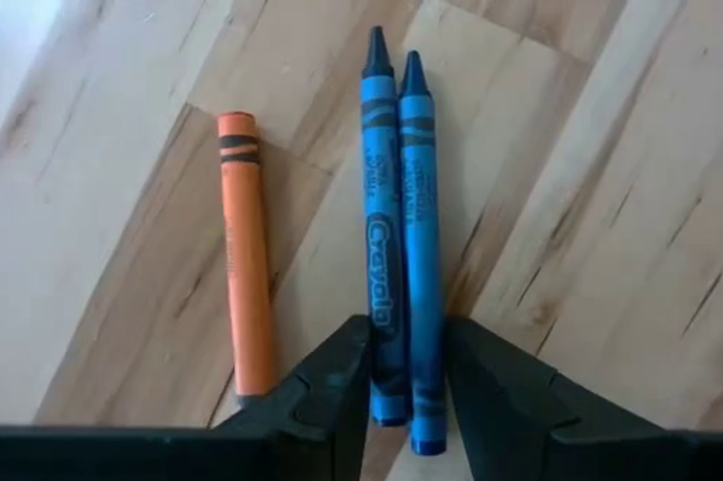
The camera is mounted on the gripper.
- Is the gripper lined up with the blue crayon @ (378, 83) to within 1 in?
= No
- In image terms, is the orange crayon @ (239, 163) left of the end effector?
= Yes
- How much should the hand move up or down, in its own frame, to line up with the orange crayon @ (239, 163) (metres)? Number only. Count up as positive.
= 0.039
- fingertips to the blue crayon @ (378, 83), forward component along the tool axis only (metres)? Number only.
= 0.016
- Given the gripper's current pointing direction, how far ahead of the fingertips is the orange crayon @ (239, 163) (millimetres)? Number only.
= 13
